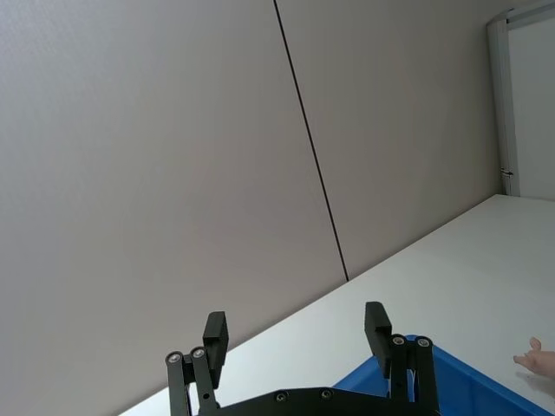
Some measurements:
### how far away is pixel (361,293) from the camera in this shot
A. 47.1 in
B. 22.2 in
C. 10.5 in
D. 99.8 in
B

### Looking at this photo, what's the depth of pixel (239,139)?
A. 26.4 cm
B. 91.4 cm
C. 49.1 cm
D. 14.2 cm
C

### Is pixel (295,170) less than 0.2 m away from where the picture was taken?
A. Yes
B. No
B

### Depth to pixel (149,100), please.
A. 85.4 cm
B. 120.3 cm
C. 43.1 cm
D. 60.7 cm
C

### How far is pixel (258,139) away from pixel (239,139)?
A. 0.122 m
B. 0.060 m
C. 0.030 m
C

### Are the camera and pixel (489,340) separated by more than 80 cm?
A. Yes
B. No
B

